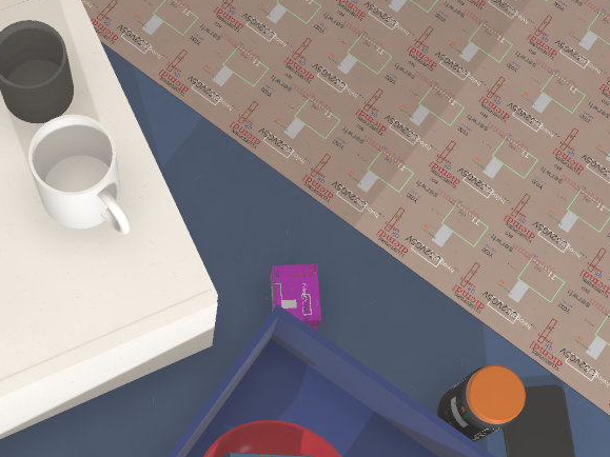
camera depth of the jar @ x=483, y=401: 1.19 meters
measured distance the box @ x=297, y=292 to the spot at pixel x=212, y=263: 0.12 meters
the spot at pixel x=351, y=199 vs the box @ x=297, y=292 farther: The spot at pixel x=351, y=199
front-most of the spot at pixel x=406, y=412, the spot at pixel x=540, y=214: The spot at pixel x=406, y=412
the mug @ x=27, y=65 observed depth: 1.19 meters
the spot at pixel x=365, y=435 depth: 1.31 meters
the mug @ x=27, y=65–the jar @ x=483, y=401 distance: 0.57 meters
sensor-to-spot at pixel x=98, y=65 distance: 1.20 meters
